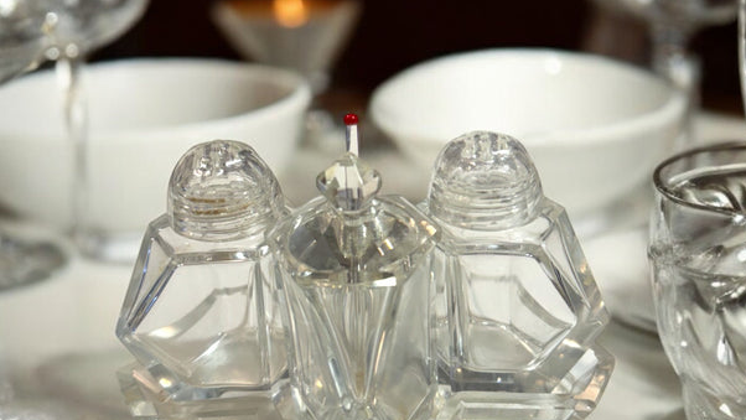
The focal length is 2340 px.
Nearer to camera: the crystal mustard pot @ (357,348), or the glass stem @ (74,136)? crystal mustard pot
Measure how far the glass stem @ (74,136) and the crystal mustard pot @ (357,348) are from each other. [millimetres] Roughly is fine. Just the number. 211
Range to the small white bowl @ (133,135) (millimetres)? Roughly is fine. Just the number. 795
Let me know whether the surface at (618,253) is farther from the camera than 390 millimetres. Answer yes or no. yes
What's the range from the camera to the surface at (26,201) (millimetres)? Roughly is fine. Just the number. 833
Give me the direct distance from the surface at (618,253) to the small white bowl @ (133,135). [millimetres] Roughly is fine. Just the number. 169
